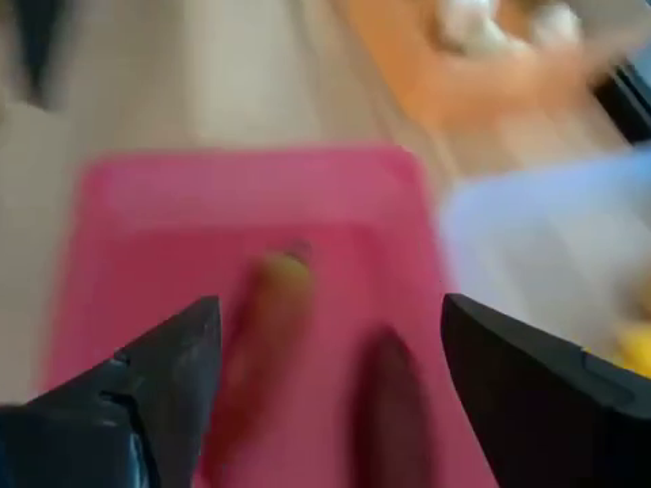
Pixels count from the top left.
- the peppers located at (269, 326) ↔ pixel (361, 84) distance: 23.4 cm
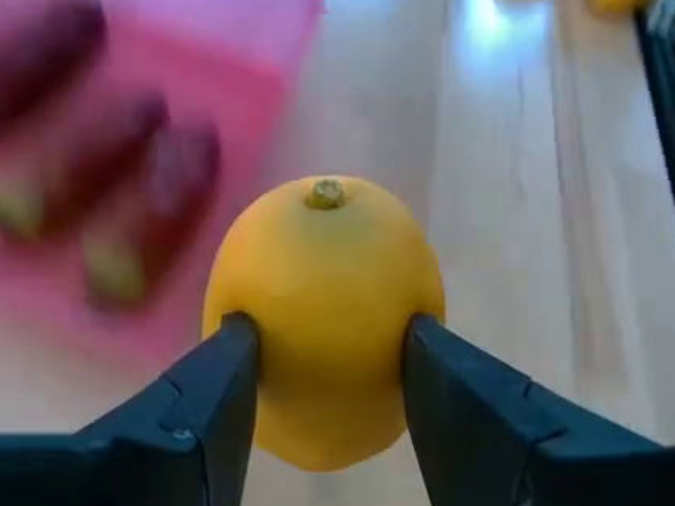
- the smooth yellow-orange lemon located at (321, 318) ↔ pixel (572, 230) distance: 31.1 cm
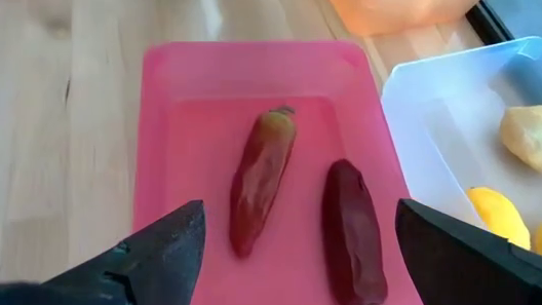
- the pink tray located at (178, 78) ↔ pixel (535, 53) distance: 35.3 cm
